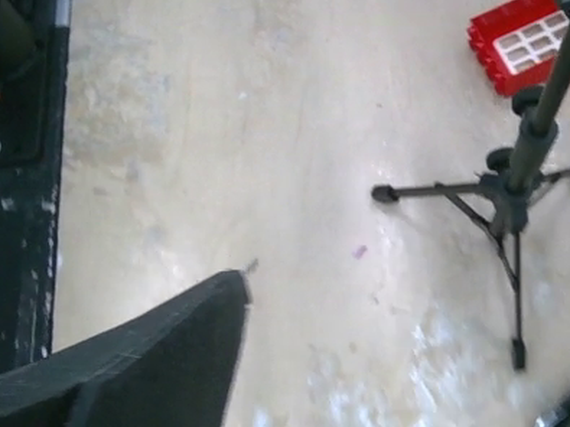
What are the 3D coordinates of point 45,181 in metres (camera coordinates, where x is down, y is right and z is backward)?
(-0.025, -0.177, -0.523)

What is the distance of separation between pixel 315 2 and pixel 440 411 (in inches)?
14.05

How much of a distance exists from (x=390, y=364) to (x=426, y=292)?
57mm

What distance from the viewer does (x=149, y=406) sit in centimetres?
10.0

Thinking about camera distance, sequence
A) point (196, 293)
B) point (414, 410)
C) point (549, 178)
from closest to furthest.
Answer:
point (196, 293) < point (414, 410) < point (549, 178)

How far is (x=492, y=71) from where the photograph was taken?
479 millimetres

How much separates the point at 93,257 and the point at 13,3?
0.784ft

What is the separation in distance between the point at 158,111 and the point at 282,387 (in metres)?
0.244

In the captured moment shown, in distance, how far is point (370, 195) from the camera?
0.473m

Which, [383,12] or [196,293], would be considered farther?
[383,12]

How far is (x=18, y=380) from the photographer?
3.58 inches

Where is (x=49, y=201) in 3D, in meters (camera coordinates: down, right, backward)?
(-0.009, -0.172, -0.516)

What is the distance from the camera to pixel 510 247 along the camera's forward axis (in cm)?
43.7

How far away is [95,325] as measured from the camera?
47.4 cm

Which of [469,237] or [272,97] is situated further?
[272,97]

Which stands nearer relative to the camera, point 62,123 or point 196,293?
point 196,293

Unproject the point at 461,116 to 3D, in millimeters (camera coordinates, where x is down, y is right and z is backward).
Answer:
(-78, 141, -485)

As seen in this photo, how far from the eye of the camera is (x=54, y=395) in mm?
81

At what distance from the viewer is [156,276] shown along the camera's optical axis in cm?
48.0

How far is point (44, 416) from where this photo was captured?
0.075m

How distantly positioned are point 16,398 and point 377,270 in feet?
1.257

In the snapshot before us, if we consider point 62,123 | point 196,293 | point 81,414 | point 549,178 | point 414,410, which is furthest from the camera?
point 62,123

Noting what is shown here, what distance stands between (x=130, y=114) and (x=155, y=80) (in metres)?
0.036
